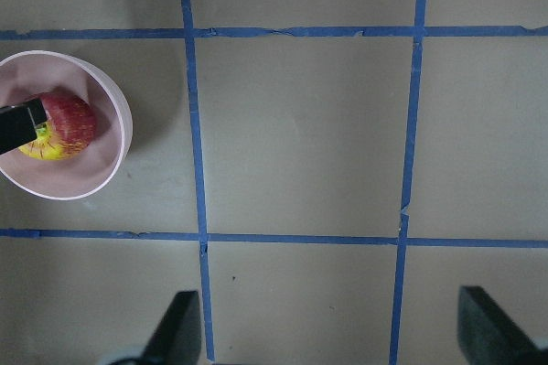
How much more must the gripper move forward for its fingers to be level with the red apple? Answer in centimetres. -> around 26.2 cm
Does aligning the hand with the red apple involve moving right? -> no
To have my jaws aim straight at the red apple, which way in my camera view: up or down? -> up
